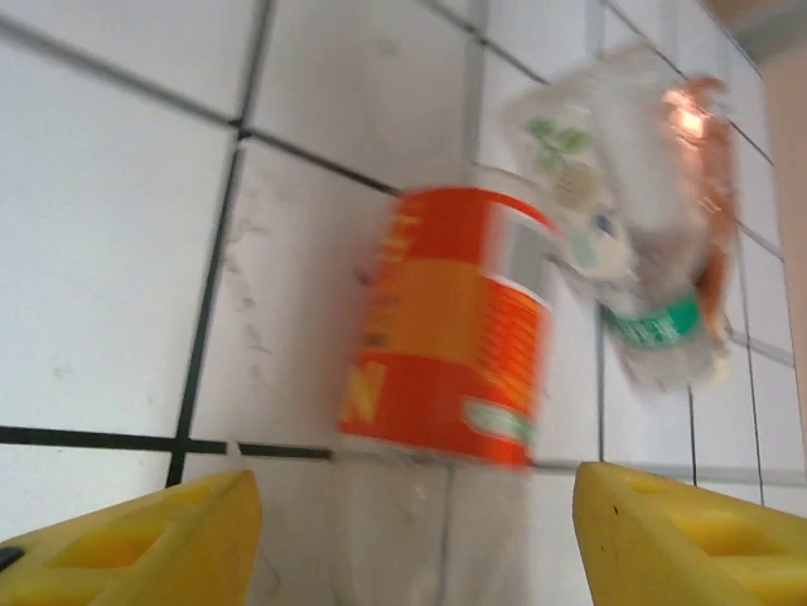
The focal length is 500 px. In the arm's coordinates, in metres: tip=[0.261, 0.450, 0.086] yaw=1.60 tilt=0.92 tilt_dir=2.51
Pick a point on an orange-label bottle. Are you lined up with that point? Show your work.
Orange-label bottle: at (448, 328)
Where the gripper would land if lowered straight down: (262, 467)
Error right in the picture ~ 0.028 m
Error up in the picture ~ 0.036 m
Picture right, in the arm's axes = (cos(yaw), sin(yaw)) = (cos(1.60), sin(1.60)) = (-0.029, 1.000)
Picture up, in the arm's axes = (-sin(yaw), cos(yaw)) = (-1.000, -0.029)
Move = error right * picture right + error up * picture up = 0.028 * (-0.029, 1.000) + 0.036 * (-1.000, -0.029) = (-0.037, 0.027) m
New position = tip + move = (0.261, 0.450) + (-0.037, 0.027) = (0.224, 0.477) m
Distance to move = sqrt((-0.037)**2 + 0.027**2) = 0.046 m
Lined up (within 0.02 m)? 0.046 >= 0.02, so no
